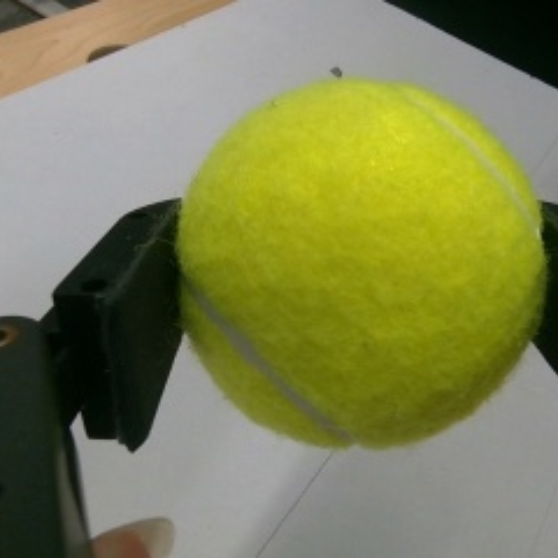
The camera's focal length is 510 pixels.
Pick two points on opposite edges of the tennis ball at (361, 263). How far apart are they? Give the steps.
Actual span ≈ 6.7 cm
Edge pixels: (180, 263), (545, 263)
Span in the image = 545 - 180 = 365 px
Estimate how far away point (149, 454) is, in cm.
20.7
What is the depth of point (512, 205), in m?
0.09
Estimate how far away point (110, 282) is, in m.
0.08
